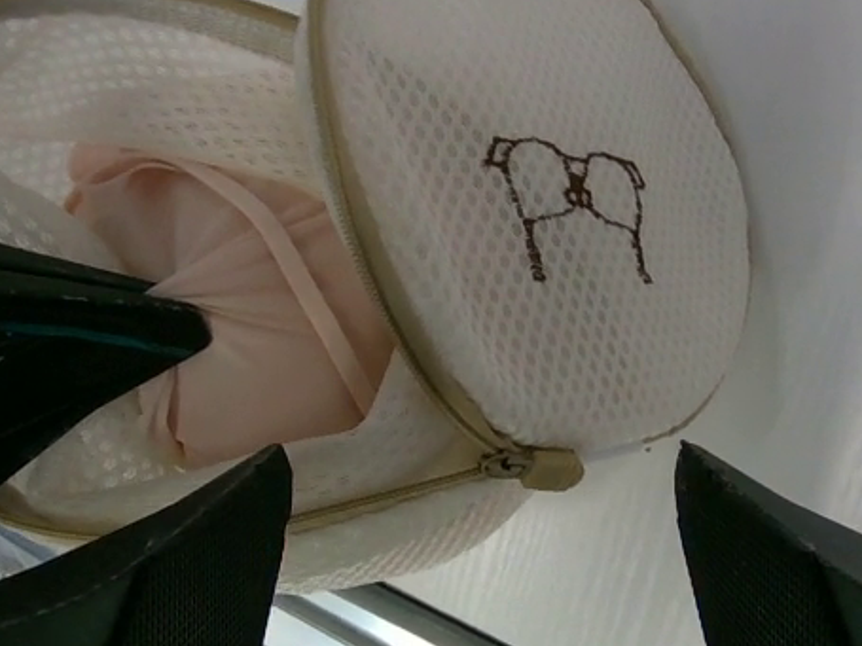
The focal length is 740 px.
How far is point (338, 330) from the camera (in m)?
0.17
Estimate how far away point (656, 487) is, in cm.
26.5
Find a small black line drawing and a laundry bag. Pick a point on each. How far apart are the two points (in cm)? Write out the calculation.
Small black line drawing: pixel (502, 146), depth ≈ 17.5 cm
Laundry bag: pixel (444, 201), depth ≈ 16.0 cm
Difference in the image plane ≈ 2.1 cm
Depth difference = 17.5 - 16.0 = 1.5 cm
Distance = √(difference in the image plane² + depth difference²) = √(2.1² + 1.5²) = 2.6 cm
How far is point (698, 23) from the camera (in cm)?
25.9
